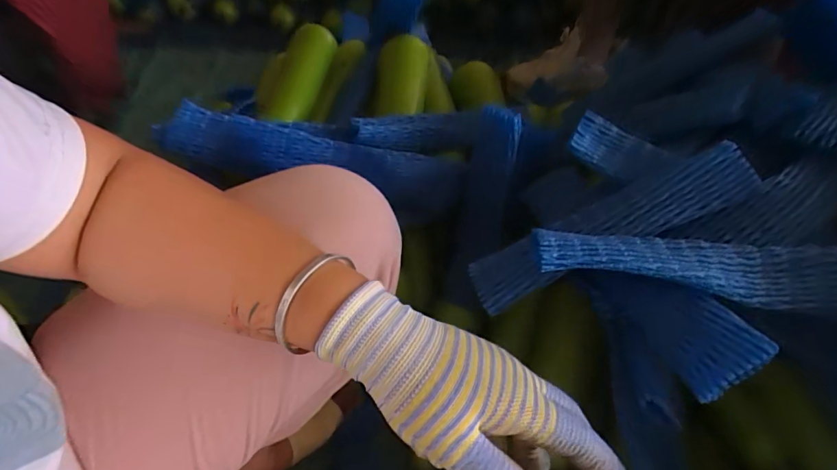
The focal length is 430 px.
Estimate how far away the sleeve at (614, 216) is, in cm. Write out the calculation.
Edges: (478, 297), (753, 168)
Real size ≈ 26.2 cm
Size in the image = √((753 − 478)² + (297 − 168)²) = 304 px
Depth = focal length × real size ÷ size in the image = 430 × 26.2 ÷ 304 = 37.1 cm
